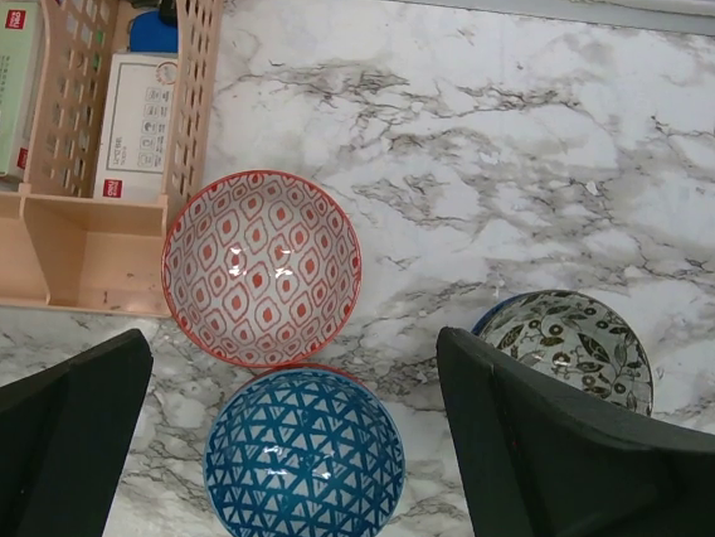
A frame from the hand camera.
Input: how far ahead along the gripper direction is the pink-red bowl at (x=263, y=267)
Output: approx. 13.7 cm
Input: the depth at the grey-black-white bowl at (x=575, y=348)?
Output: approx. 33.9 cm
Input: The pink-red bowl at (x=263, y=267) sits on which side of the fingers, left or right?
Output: left
